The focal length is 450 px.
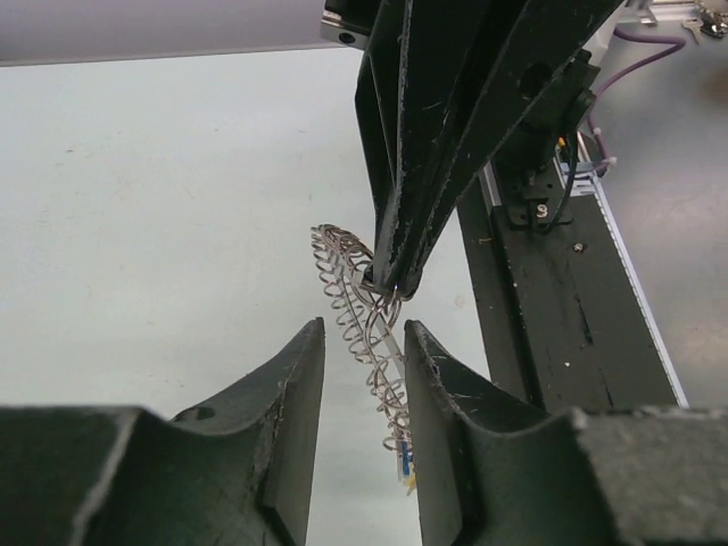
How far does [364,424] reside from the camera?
0.390 metres

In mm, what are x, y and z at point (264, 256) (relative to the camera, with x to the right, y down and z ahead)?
(-110, -21, 473)

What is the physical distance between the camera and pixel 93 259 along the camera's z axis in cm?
47.4

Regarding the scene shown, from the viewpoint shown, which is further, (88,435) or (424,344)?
(424,344)

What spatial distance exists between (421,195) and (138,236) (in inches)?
17.43

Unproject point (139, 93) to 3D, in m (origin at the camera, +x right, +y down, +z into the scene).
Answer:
(-0.312, -0.249, 0.600)

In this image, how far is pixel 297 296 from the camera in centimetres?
45.0

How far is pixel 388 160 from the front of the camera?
0.518ft

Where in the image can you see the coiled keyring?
(347, 289)

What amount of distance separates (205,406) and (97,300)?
1.467ft

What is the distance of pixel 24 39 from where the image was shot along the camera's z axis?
67.1 cm

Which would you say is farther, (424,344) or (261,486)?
(424,344)

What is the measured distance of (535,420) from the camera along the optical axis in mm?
73

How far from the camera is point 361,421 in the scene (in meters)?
0.391

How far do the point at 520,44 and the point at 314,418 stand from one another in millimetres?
111

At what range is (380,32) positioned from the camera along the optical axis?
147 millimetres

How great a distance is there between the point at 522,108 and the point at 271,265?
0.378 metres

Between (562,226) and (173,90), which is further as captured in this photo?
(173,90)
